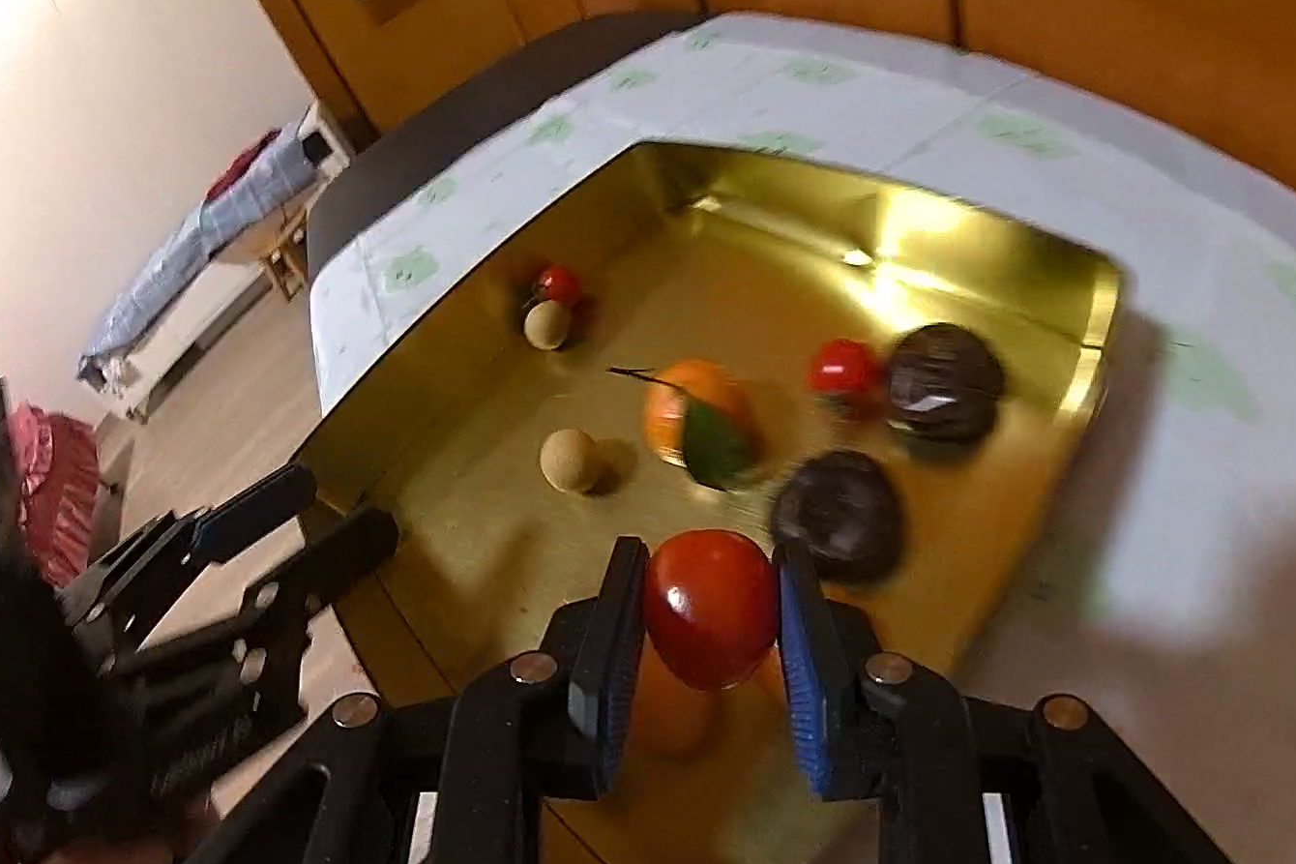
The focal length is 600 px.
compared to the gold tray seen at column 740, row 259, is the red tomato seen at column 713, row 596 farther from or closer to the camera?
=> closer
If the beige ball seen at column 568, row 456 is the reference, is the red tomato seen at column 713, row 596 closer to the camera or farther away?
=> closer
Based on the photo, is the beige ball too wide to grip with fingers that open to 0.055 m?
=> no
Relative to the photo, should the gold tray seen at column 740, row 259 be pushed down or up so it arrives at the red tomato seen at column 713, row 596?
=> down
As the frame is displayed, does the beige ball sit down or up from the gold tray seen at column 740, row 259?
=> down
